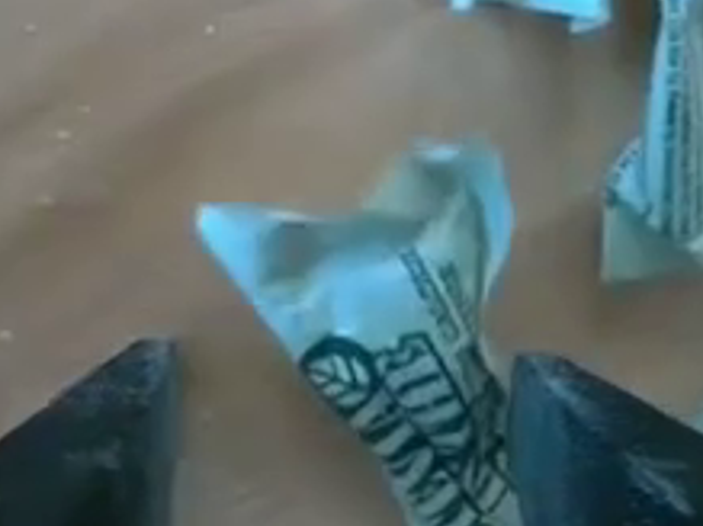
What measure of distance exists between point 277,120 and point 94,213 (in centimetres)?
1.9

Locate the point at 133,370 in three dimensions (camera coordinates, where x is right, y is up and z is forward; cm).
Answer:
(-2.1, -1.0, 9.7)

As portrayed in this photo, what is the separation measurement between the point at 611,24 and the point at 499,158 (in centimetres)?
1.7

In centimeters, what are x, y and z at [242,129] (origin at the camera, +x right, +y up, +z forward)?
(-1.0, 1.2, 9.6)

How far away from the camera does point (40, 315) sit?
9.4 centimetres

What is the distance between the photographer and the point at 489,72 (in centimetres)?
10.1

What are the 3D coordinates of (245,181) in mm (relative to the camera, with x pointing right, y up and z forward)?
(-10, 8, 97)

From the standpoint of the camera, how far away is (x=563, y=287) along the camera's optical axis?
0.358 feet

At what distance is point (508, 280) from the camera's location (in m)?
0.107

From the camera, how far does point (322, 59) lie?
0.096 metres

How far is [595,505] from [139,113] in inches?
2.04

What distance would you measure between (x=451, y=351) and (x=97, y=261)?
3.5 cm

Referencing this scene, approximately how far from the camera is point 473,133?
4.02 inches

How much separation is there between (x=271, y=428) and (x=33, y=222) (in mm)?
31

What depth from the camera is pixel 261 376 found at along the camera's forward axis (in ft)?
0.335

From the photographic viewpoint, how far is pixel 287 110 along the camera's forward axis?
0.316ft

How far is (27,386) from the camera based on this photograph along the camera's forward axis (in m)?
0.096
